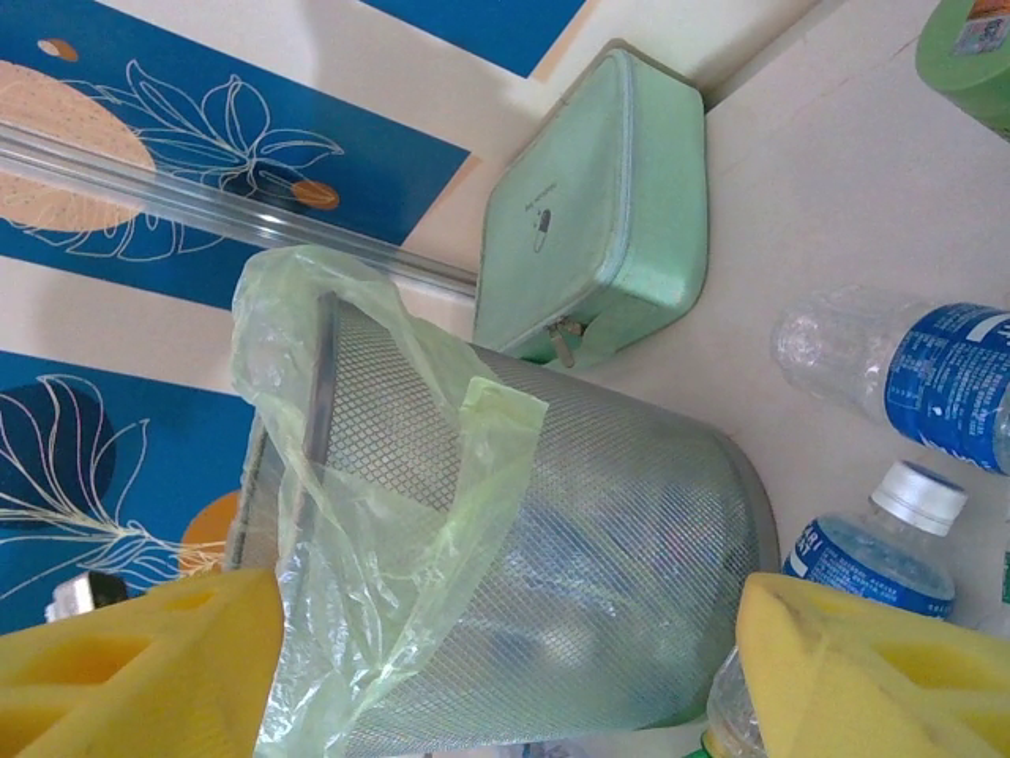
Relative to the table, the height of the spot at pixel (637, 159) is 77 millimetres.
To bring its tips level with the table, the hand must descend 270 millimetres.
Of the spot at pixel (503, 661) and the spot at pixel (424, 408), the spot at pixel (424, 408) is higher.
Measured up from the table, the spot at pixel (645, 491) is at 104 millimetres.
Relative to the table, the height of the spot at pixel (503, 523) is 197 millimetres.
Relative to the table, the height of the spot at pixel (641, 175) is 73 millimetres.
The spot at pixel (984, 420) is 60 millimetres above the table.
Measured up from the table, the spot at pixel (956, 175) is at 0 millimetres.
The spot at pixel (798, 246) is 0 millimetres above the table.
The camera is 317 millimetres above the table.
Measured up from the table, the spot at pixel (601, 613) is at 125 millimetres.
